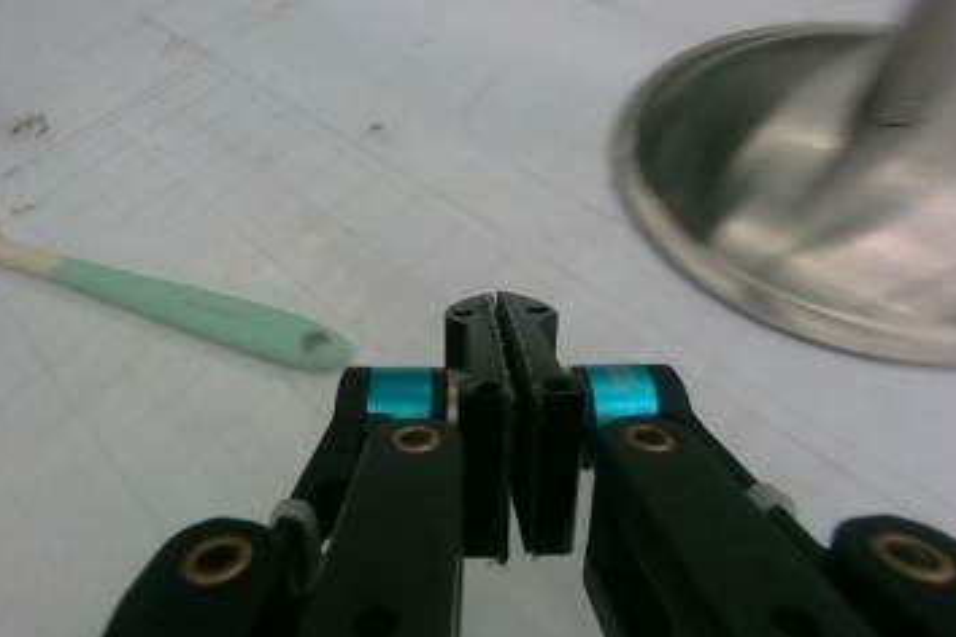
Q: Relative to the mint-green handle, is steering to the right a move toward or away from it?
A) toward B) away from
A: B
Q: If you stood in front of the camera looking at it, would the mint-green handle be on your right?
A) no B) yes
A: B
